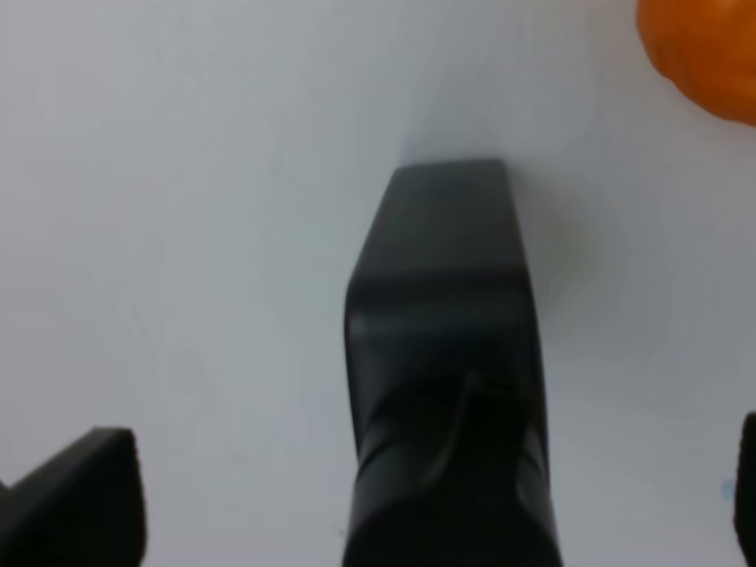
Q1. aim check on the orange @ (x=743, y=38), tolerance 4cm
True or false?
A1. False

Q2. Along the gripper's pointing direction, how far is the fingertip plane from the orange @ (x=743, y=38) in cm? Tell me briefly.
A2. Approximately 7.0cm.

